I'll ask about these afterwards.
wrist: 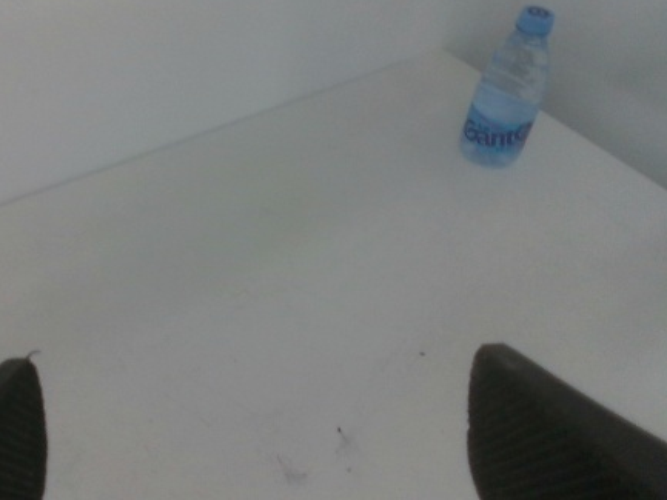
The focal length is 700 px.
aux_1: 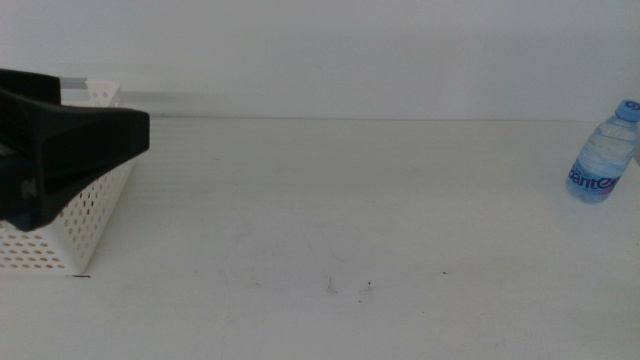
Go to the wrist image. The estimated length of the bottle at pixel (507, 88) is 16 centimeters.
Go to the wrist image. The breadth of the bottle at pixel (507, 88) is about 6 centimeters.
